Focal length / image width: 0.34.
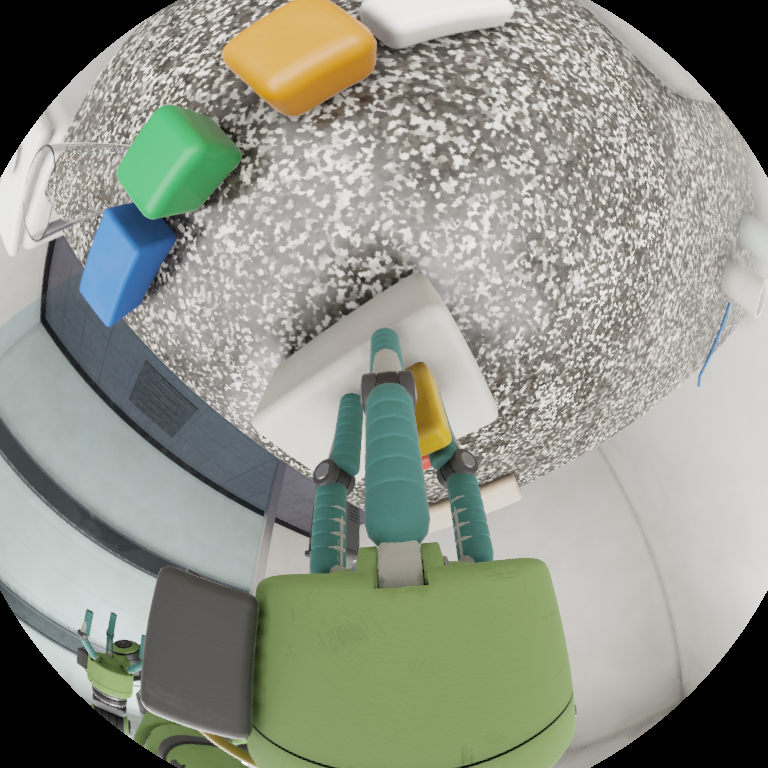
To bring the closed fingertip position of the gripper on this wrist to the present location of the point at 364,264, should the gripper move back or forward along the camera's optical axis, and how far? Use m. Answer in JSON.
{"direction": "forward", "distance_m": 0.040}

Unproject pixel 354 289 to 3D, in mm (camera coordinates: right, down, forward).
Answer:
(-22, -70, 184)

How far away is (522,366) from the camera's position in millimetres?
232

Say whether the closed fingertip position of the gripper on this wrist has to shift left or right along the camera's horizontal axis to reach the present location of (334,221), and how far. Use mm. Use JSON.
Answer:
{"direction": "left", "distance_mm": 36}

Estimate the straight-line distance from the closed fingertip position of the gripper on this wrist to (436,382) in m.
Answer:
0.030

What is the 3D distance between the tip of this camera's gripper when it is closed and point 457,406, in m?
0.050

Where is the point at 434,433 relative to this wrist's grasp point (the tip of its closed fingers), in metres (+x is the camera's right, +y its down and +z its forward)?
(0.017, 0.014, -0.032)

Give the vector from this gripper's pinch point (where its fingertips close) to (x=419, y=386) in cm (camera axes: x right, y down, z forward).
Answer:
(1.4, -0.4, -1.2)

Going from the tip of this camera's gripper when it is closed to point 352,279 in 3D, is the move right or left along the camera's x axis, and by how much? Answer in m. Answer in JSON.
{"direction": "left", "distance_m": 0.026}

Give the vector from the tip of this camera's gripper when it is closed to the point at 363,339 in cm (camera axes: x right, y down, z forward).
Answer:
(-1.4, -2.9, 0.6)

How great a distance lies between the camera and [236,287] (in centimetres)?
17.5

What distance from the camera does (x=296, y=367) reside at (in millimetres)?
177

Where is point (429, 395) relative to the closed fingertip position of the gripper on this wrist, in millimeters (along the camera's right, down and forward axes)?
(17, 0, -19)

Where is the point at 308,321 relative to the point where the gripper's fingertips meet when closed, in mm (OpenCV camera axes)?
(-63, -55, 66)

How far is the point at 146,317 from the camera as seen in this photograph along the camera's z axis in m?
0.178

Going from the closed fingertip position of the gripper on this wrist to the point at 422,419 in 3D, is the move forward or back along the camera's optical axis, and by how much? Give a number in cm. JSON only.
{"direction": "back", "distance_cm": 2.7}

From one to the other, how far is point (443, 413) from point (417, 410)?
12 millimetres

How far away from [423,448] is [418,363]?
0.154ft

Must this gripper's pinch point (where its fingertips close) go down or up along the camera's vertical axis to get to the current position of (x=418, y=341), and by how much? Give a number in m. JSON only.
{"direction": "up", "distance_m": 0.026}
